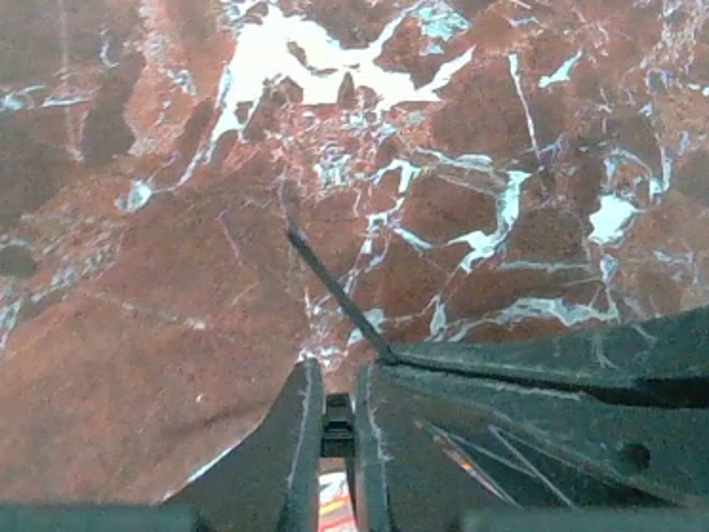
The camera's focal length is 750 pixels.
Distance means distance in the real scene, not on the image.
Please compute the straight-line distance between the spot at (658,103) and the spot at (359,149).
around 4.6 inches
Is distance camera to the spot at (658,103) smaller than 19 inches? Return a boolean.
true
Depth to the spot at (143,456), please.
around 9.2 inches
Which sits closer to the camera, the spot at (359,149) or the spot at (549,491), in this frame?
the spot at (549,491)
